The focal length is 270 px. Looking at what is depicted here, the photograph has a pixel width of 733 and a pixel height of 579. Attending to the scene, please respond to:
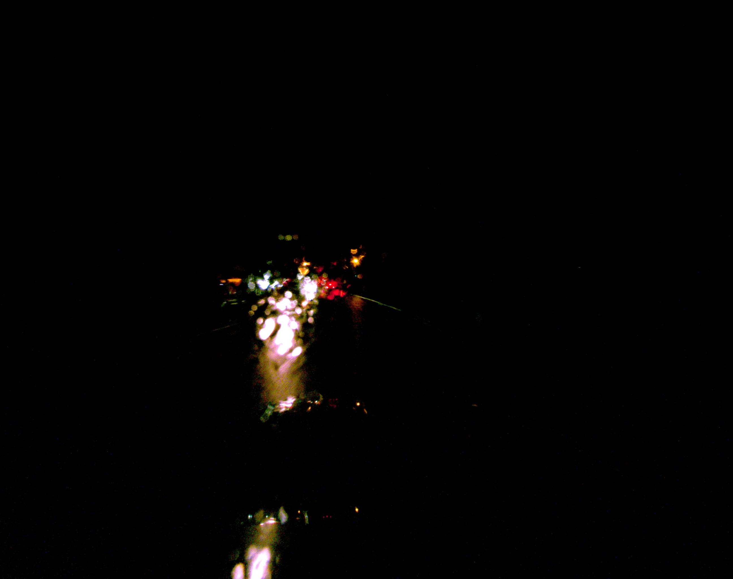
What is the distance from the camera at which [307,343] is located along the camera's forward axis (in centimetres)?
757

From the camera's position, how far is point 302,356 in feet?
21.0

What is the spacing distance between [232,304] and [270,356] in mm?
22656

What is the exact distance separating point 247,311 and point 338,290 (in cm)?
4486

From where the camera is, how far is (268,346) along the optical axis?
730 cm

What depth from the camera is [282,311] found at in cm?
1624

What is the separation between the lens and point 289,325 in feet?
53.2

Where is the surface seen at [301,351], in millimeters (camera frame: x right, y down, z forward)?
(-1709, 1531, 6686)

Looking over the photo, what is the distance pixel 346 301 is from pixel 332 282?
20.1 feet

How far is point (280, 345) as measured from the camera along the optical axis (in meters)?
7.44

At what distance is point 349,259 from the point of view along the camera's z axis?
71.2 m

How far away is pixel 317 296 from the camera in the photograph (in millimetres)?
16761

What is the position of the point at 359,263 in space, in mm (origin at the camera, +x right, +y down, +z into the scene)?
(-3164, -6351, 71263)

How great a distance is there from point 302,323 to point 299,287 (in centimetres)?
210

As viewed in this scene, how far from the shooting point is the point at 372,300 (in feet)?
98.6

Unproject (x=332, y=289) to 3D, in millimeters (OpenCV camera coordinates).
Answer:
(-10005, 530, 70985)

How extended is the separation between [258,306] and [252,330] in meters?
17.3

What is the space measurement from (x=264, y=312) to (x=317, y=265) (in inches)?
1555
